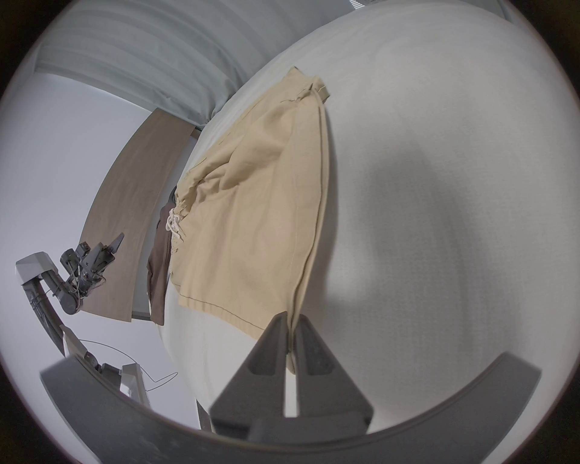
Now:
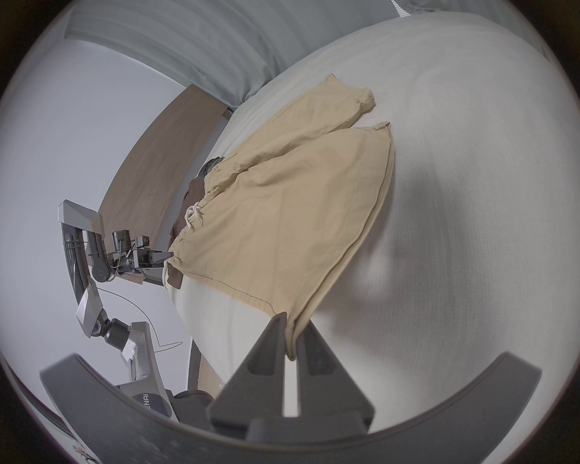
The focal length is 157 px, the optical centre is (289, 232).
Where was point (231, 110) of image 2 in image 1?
[199, 129]
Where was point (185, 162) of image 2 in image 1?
[158, 189]
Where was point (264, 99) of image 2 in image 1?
[227, 113]
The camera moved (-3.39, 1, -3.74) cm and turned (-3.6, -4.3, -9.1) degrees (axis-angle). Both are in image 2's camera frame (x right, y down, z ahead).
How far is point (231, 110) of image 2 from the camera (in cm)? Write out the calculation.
Match in image 1: (199, 129)
Lens distortion: too large to triangulate
Estimated depth ≈ 112.1 cm
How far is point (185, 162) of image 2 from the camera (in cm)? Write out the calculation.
Match in image 1: (158, 189)
Lens distortion: too large to triangulate
Estimated depth ≈ 89.4 cm
